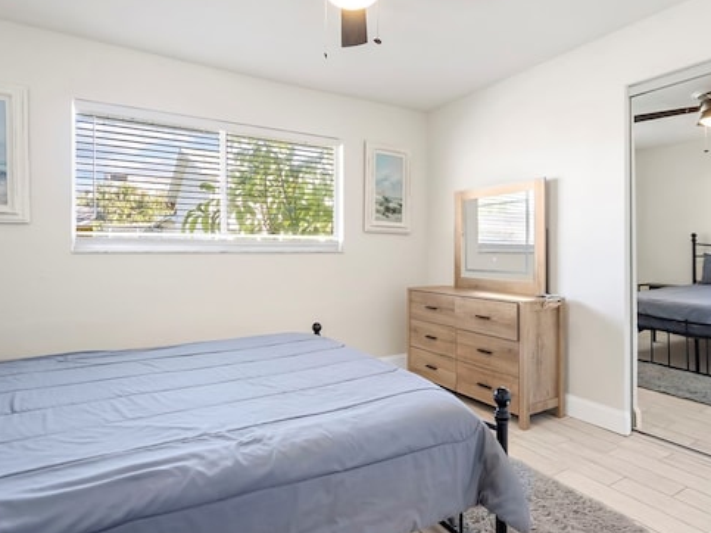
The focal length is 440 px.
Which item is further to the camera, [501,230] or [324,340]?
[501,230]

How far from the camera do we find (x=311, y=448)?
1.33 metres

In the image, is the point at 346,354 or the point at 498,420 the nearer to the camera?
the point at 498,420

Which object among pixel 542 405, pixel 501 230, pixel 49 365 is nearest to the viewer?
pixel 49 365

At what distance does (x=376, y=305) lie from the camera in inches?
161

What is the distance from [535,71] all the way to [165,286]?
316 cm

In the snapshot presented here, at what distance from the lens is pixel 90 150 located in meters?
3.05

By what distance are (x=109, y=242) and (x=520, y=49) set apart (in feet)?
10.2

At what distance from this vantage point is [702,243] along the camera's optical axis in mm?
2405

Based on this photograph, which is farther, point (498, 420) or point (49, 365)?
point (49, 365)

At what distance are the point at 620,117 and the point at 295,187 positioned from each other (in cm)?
251

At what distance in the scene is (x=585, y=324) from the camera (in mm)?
2889

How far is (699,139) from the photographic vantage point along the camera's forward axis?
2.38 m

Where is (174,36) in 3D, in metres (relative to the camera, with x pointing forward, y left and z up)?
(2.86, 1.15, 1.48)

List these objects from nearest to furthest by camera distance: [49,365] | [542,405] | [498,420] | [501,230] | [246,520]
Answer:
[246,520] < [498,420] < [49,365] < [542,405] < [501,230]

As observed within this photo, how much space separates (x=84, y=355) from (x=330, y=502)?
1849 mm

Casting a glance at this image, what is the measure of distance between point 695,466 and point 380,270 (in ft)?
8.75

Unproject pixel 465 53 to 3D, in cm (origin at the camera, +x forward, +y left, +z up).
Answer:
(297, -79, 150)

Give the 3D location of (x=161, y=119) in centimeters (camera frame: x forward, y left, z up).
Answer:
(323, 138, 106)

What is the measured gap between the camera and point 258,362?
2257mm

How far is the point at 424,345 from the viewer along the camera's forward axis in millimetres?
3714

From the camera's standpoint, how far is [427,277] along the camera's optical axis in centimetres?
438

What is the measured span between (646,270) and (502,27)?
5.84ft
